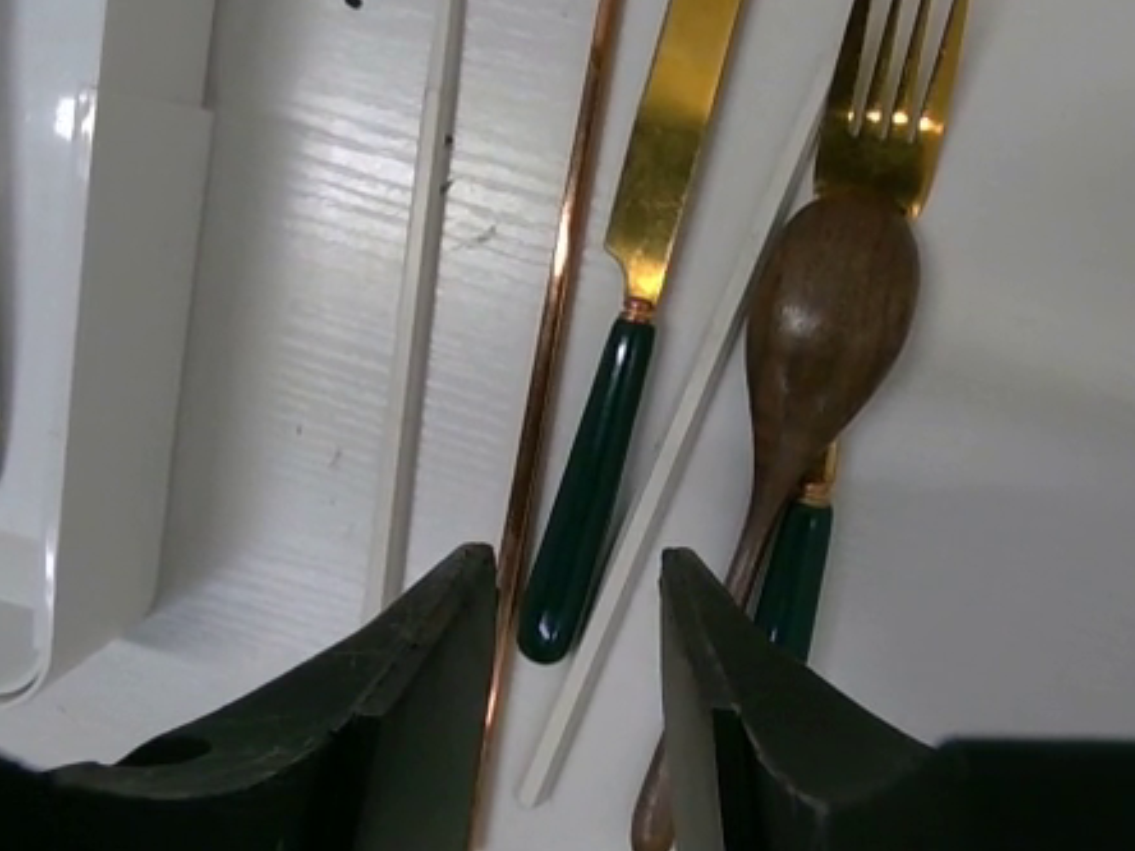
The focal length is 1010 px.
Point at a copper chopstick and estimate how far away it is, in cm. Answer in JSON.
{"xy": [581, 159], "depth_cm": 21.1}
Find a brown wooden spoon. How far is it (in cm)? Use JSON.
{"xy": [837, 287], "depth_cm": 19.7}
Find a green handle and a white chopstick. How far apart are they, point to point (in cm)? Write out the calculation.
Green handle: at (566, 576), depth ≈ 22.5 cm
White chopstick: at (394, 491), depth ≈ 23.2 cm
Difference across the image ≈ 4.4 cm
Depth difference = 23.2 - 22.5 = 0.7 cm
Distance = √(difference across the image² + depth difference²) = √(4.4² + 0.7²) = 4.5 cm
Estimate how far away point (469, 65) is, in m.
0.212
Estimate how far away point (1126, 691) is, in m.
0.221
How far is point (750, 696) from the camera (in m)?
0.088
